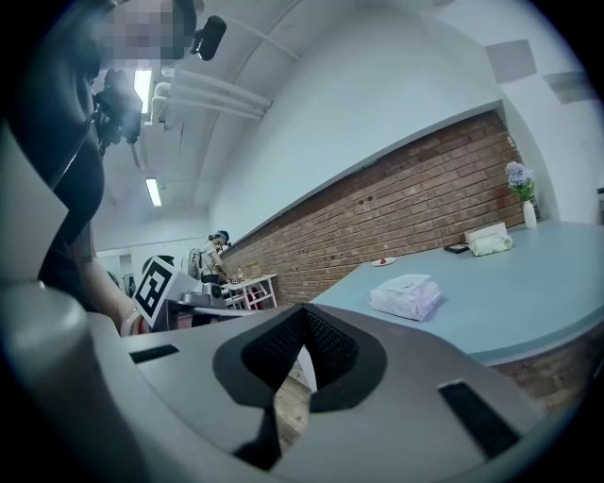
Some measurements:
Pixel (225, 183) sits 268 cm from the camera.
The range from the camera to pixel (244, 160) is 196 cm.
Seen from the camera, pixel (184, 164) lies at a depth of 226 cm.
